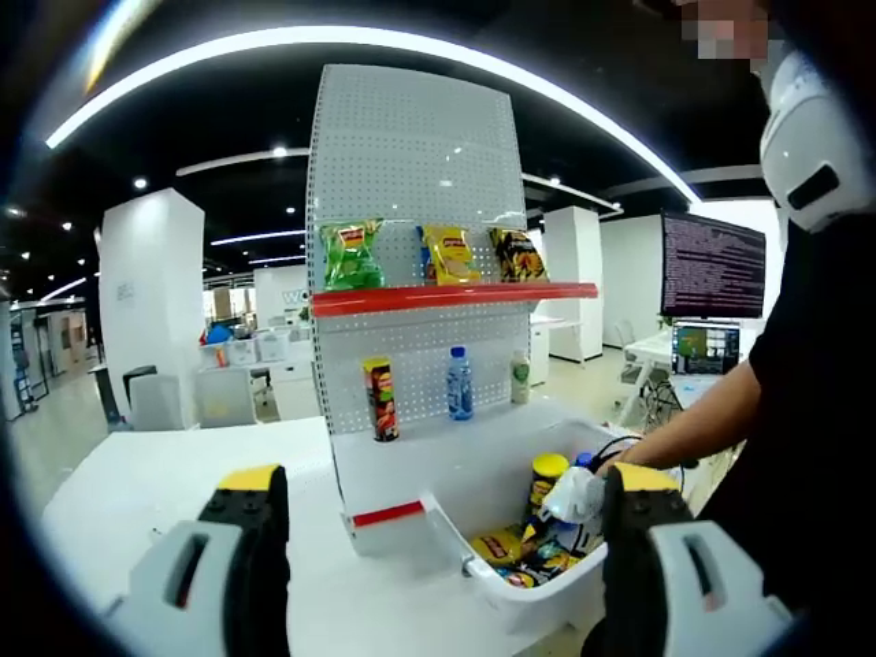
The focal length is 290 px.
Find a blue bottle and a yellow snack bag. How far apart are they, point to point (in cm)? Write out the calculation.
Blue bottle: pixel (460, 407), depth ≈ 79.1 cm
Yellow snack bag: pixel (448, 247), depth ≈ 69.6 cm
Gap across the image ≈ 42.4 cm
Depth gap = 79.1 − 69.6 = 9.5 cm
Distance = √(gap across the image² + depth gap²) = √(42.4² + 9.5²) = 43.5 cm
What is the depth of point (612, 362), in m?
4.119
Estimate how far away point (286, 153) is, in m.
1.970
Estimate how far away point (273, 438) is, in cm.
95.6
